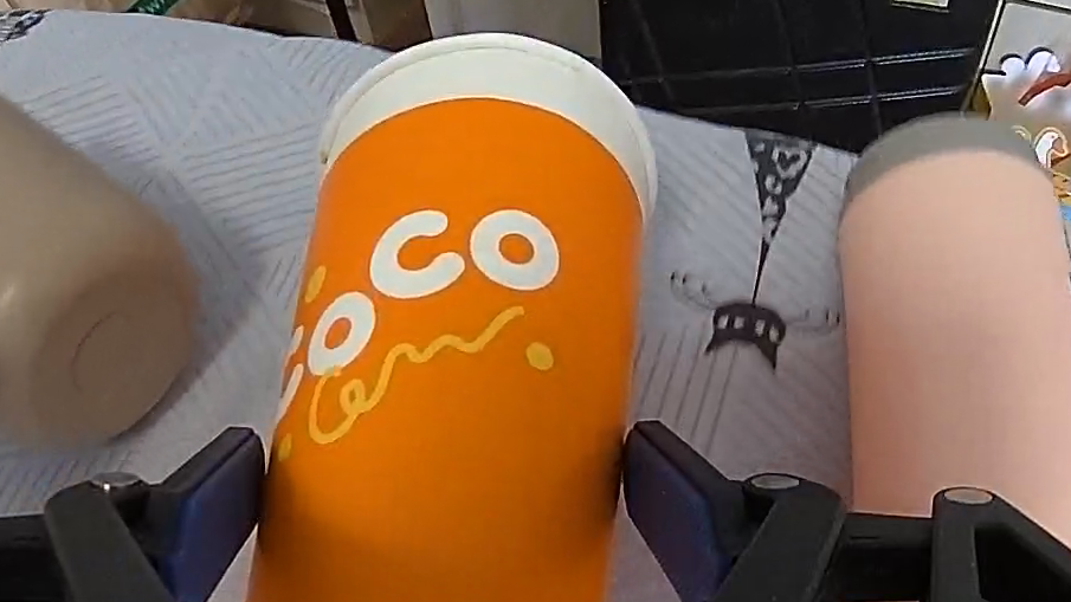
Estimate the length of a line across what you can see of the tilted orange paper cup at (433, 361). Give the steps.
Real size ≈ 5.6 cm
Edges: (290, 344), (631, 386)
Size in pixels = √((631 − 290)² + (386 − 344)²) = 344 px
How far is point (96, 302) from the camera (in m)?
0.201
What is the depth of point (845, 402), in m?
0.212
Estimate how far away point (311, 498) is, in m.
0.123
